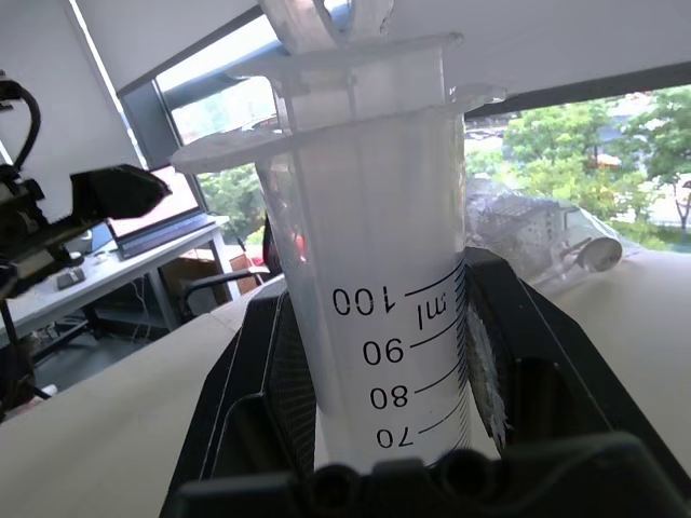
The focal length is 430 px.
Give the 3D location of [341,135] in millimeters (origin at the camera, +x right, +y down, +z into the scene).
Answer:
(0, -18, 63)

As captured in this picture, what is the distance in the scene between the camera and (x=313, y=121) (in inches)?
2.60

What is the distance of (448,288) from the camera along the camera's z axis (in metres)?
0.08

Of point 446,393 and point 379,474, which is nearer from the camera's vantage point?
point 379,474

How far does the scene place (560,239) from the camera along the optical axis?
0.40 meters

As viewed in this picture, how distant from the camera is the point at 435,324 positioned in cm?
7.7

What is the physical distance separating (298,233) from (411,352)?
0.03 meters

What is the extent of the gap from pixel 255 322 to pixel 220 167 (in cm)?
2.8

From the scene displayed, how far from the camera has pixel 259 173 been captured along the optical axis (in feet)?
0.24

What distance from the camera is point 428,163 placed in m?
0.07

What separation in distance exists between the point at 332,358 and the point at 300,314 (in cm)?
1.0

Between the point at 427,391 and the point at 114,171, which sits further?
the point at 114,171

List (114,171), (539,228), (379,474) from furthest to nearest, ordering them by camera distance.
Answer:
(539,228) > (114,171) > (379,474)

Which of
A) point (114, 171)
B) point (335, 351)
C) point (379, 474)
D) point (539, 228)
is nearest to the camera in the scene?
point (379, 474)

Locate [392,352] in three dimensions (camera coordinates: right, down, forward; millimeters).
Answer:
(9, 17, 76)

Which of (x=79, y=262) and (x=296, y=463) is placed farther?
(x=79, y=262)

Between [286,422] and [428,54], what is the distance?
61 millimetres

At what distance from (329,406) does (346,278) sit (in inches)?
1.21

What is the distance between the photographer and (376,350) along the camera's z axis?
2.98 inches

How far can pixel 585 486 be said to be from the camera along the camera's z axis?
5.1 centimetres

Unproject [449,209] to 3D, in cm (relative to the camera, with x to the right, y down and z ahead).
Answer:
(1.9, -0.8, 7.3)

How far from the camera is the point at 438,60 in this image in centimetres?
6.7

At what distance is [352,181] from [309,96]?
0.01 meters
